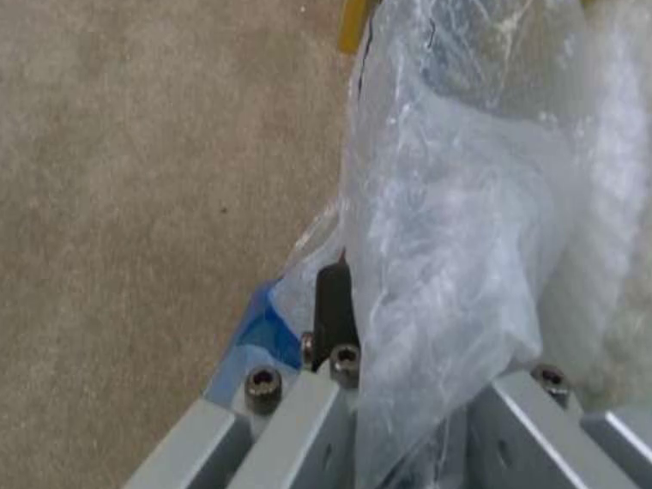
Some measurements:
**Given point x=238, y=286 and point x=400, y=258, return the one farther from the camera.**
point x=238, y=286

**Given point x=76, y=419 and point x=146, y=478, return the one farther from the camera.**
point x=76, y=419

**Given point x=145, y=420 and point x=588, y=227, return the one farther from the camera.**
point x=145, y=420

